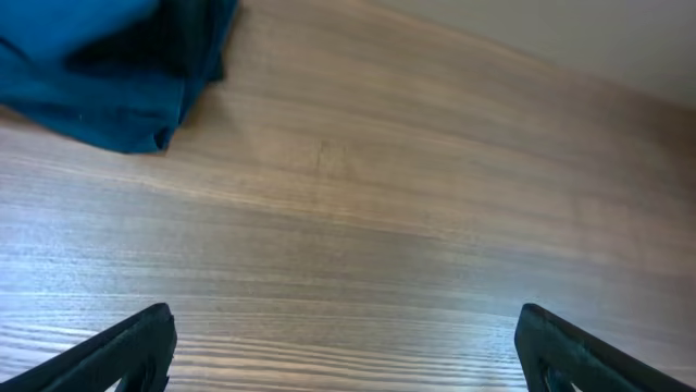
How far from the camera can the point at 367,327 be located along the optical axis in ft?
1.092

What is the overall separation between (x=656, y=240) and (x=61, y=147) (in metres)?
0.759

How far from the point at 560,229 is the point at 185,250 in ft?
1.498

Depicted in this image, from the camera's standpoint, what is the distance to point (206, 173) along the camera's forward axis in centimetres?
34.8

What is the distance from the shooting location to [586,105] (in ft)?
2.050

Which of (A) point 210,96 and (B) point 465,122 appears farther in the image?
(B) point 465,122

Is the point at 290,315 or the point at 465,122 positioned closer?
the point at 290,315

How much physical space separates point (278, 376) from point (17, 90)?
0.314 meters

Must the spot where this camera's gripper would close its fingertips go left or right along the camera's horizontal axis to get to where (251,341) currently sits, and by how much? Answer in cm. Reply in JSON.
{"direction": "left", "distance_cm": 8.1}

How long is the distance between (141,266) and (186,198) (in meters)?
0.070

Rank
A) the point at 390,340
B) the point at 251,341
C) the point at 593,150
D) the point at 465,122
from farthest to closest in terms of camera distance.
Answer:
the point at 593,150 → the point at 465,122 → the point at 390,340 → the point at 251,341

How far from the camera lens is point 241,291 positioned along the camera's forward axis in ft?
1.021

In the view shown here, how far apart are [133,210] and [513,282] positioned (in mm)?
404

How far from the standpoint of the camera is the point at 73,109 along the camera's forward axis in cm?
30.3

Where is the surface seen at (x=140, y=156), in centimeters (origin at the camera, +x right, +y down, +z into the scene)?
(-19.9, -3.8, 33.4)

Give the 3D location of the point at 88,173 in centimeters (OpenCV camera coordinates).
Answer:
(-23.3, -2.0, 31.3)

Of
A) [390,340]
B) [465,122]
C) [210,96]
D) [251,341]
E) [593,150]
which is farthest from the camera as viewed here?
[593,150]

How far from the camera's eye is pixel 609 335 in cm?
41.9

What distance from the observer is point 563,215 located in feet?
1.586

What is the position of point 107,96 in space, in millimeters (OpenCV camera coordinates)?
(-208, -86, 300)

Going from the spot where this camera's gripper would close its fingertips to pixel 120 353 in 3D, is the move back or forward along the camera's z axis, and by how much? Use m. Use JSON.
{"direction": "back", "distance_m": 0.022}

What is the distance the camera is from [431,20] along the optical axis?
1.910 feet

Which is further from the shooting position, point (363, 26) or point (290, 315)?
point (363, 26)

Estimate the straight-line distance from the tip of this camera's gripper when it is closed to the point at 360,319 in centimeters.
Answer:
25.3

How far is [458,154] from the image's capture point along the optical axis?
469 millimetres

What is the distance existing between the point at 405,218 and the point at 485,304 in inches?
5.02

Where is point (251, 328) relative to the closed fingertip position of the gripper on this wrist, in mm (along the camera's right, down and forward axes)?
(-82, 79, 206)
